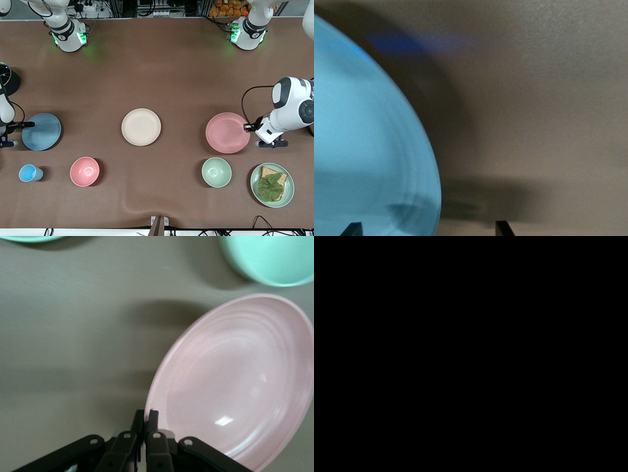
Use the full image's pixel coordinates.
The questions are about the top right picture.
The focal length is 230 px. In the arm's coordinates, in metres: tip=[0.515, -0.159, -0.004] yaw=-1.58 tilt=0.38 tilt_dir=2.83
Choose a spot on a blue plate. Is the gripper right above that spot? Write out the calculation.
Blue plate: pixel (332, 147)
Spot straight below the gripper: (429, 224)
Error right in the image: about -0.059 m
Error up in the image: about 0.060 m
Image right, in the arm's axes = (cos(yaw), sin(yaw)) = (cos(-1.58), sin(-1.58)) = (-0.009, -1.000)
Image up, in the arm's axes = (-sin(yaw), cos(yaw)) = (1.000, -0.009)
Move = error right * image right + error up * image up = -0.059 * (-0.009, -1.000) + 0.060 * (1.000, -0.009) = (0.061, 0.058) m
Target = tip + move = (0.515, -0.159) + (0.061, 0.058) = (0.576, -0.101) m
Distance to move = sqrt(0.061^2 + 0.058^2) = 0.084 m
Lined up (within 0.02 m)? 0.084 >= 0.02, so no
